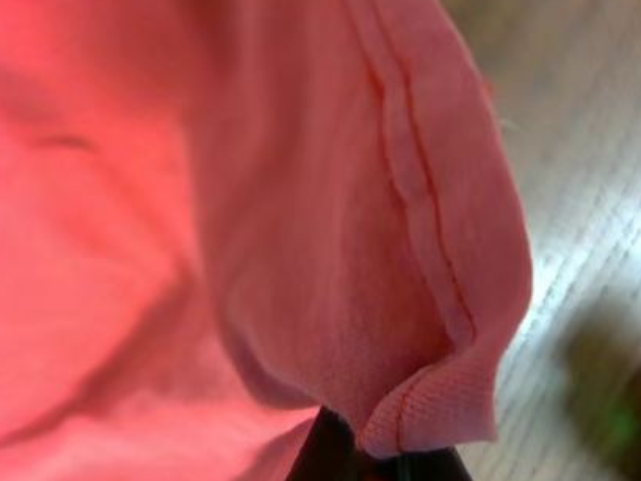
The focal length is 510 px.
What's the z-distance of the point at column 116, row 216 from the camera?
around 21 cm
What is the true 3D distance from the point at column 586, row 146 to the point at column 116, row 216?
around 18 cm
Distance of the point at column 140, row 287 from camera < 10 cm? Yes or no?
no
Say the depth of the point at column 33, row 22.
around 18 cm
